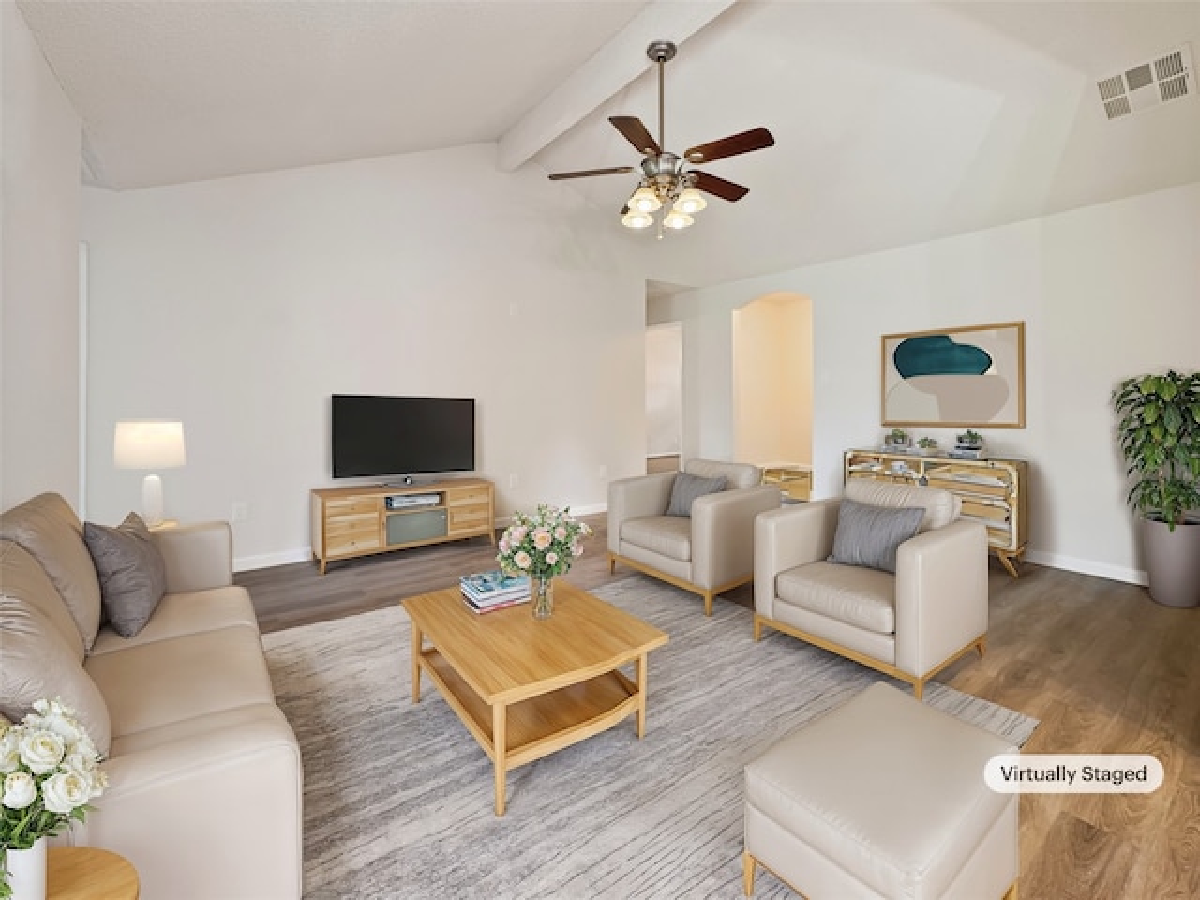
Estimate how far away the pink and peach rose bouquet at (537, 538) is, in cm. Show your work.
Edges: (498, 543), (584, 542)
True span ≈ 34.9 cm
Span in the image = √((584 - 498)² + (543 - 542)²) = 86 px
Focal length ≈ 570 px
Depth = focal length · true span / span in the image = 570 · 34.9 / 86 = 231.3 cm
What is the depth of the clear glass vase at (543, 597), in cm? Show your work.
Edges: (542, 576), (542, 619)
True span ≈ 17.5 cm
Span in the image = 619 - 576 = 43 px
Depth = focal length · true span / span in the image = 570 · 17.5 / 43 = 232.0 cm
